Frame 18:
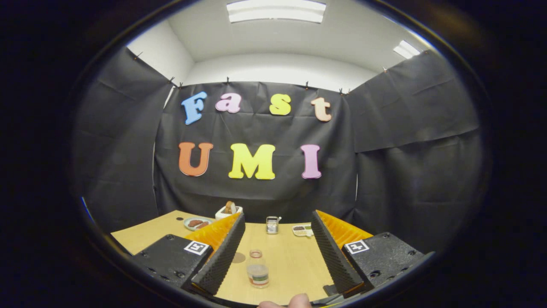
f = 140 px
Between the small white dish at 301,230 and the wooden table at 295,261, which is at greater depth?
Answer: small white dish
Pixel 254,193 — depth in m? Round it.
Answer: 0.98
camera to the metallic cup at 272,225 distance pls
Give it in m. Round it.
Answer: 0.73
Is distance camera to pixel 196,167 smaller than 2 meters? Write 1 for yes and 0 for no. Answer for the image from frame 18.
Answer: 1
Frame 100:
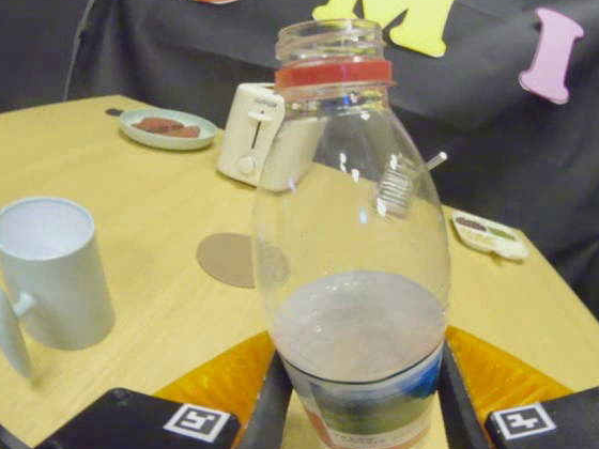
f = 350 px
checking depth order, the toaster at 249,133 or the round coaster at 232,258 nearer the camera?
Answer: round coaster
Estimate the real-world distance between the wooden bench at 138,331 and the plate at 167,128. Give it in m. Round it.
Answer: 0.51
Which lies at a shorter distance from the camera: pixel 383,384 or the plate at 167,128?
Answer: pixel 383,384
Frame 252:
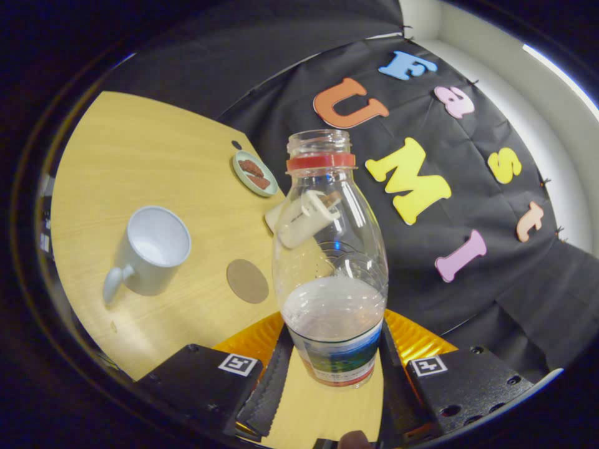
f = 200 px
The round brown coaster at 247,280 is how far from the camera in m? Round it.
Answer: 0.39
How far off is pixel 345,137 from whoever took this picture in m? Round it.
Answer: 0.09
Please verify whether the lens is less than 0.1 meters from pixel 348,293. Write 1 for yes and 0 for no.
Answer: 1
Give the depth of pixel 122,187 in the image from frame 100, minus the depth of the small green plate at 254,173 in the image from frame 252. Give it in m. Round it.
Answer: -0.22
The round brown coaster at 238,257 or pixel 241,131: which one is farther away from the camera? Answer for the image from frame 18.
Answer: pixel 241,131
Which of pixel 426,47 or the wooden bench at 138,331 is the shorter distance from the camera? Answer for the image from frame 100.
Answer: wooden bench at 138,331
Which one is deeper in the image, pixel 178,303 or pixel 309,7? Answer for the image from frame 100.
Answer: pixel 309,7
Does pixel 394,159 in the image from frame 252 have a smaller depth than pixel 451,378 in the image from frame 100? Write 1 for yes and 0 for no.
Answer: 0
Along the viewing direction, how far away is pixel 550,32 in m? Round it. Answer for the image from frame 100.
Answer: 0.58
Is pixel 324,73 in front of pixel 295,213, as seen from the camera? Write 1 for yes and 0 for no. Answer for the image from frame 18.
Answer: 0
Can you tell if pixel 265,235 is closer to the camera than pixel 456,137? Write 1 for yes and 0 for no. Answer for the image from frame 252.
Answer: 1
